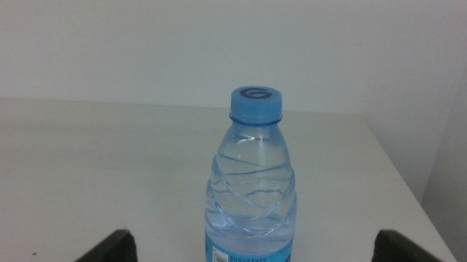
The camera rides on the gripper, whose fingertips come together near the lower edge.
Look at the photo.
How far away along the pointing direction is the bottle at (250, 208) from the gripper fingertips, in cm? 12 centimeters along the approach axis.
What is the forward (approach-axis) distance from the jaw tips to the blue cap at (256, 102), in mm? 124 millimeters or so.
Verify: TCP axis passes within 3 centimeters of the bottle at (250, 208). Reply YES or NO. NO
